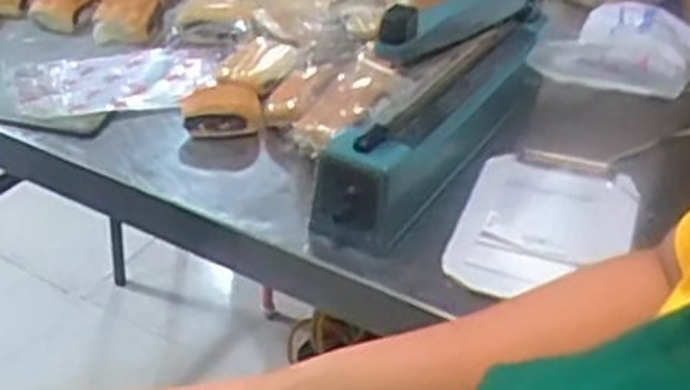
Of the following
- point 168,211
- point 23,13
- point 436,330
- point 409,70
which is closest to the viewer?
point 436,330

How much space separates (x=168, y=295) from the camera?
1.66 meters

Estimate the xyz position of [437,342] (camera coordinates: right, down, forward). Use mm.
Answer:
(39, 62, 370)

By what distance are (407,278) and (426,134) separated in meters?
0.14

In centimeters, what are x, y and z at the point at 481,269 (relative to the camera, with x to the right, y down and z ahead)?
(11.7, 6.4, 75.0)

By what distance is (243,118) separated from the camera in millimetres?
884

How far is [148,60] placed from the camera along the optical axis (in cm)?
97.0

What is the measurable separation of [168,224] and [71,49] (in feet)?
0.90

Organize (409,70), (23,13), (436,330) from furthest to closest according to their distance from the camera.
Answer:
1. (23,13)
2. (409,70)
3. (436,330)

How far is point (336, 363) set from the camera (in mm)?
348

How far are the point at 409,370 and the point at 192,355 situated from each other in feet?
4.09

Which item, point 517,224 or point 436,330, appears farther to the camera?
point 517,224

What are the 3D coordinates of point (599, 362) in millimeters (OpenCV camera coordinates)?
(80, 52, 276)

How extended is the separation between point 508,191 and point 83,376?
1013mm

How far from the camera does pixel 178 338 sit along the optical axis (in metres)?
1.57

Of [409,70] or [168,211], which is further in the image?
[168,211]

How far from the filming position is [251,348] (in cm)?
161.6

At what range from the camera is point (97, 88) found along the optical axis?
3.015ft

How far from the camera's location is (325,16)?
103.1cm

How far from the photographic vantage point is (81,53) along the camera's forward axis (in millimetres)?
951

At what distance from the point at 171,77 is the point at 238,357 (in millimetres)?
788

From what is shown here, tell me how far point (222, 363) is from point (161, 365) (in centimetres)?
11.0

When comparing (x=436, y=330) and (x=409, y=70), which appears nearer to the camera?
(x=436, y=330)
